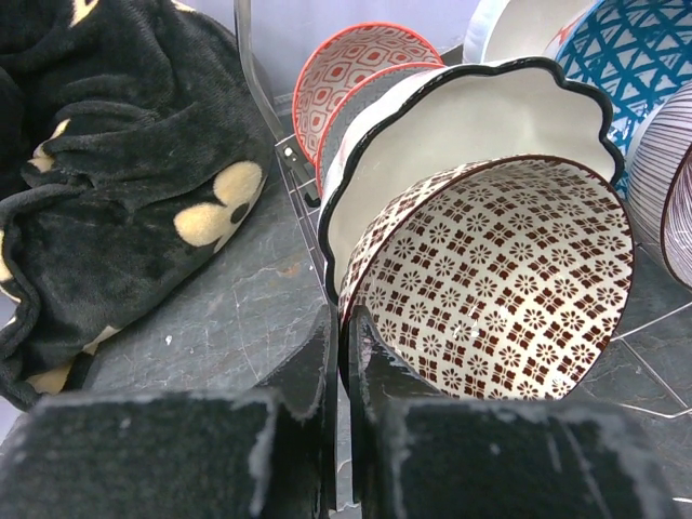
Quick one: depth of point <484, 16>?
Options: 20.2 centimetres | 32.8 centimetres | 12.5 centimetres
32.8 centimetres
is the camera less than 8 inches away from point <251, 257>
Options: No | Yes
No
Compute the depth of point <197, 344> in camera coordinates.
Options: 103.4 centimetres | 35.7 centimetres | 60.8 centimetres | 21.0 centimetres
35.7 centimetres
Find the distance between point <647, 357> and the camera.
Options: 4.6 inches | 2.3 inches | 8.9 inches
8.9 inches
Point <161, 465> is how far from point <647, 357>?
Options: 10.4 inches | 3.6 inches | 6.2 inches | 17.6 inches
10.4 inches
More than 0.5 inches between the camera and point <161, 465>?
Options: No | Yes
Yes
